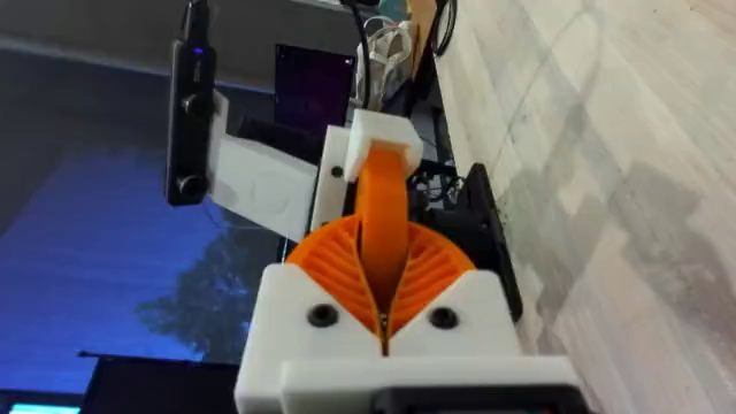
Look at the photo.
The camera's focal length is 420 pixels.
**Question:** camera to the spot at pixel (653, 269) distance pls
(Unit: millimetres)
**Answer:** 242

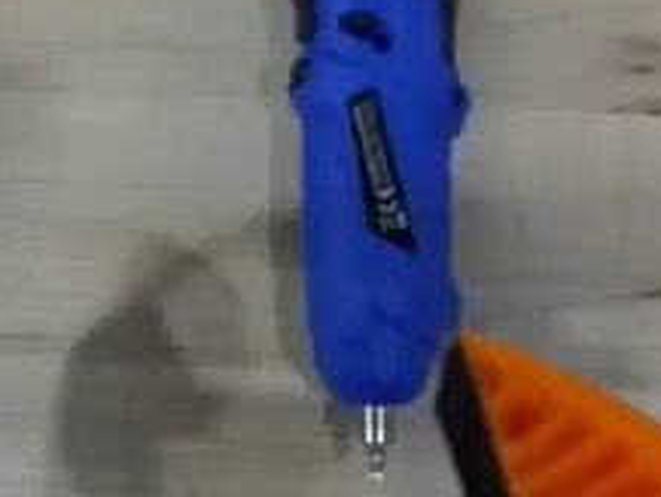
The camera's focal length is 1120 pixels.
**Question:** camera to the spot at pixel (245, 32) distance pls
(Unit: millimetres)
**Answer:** 386

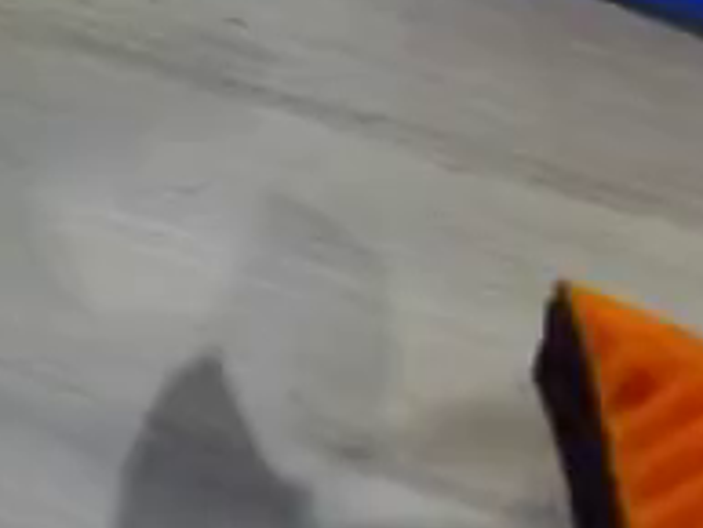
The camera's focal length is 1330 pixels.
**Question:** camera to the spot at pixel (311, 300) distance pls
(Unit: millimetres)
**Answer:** 379

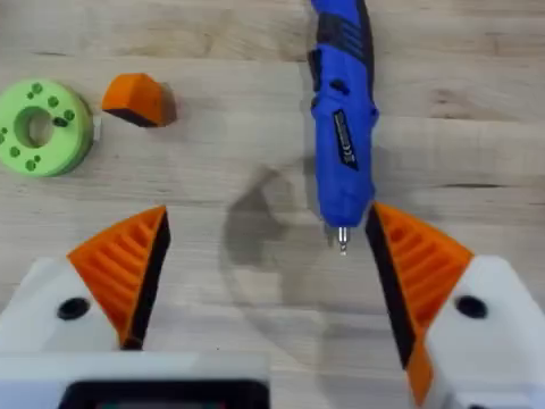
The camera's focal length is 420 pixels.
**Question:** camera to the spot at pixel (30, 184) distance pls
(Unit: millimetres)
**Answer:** 389

